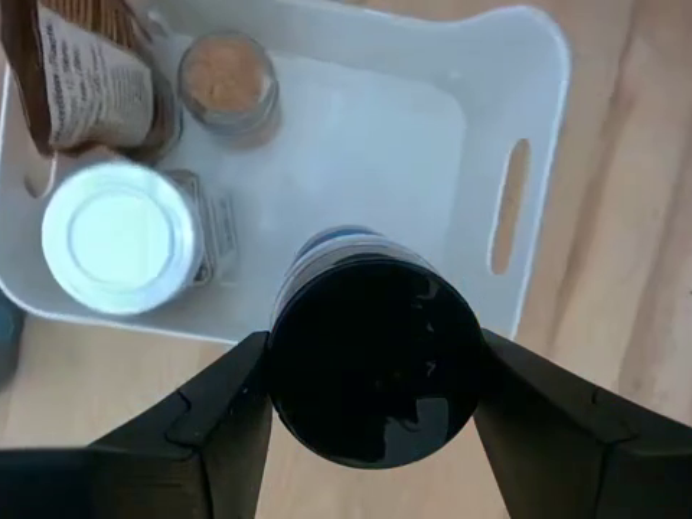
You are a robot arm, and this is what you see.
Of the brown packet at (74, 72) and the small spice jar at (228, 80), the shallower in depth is the brown packet.
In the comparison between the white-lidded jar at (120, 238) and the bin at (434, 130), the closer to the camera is the white-lidded jar.
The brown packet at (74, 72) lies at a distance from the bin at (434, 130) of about 17.1 cm.
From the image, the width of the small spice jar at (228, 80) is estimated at 3.7 cm.
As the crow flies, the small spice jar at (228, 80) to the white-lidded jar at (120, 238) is 8.2 cm.
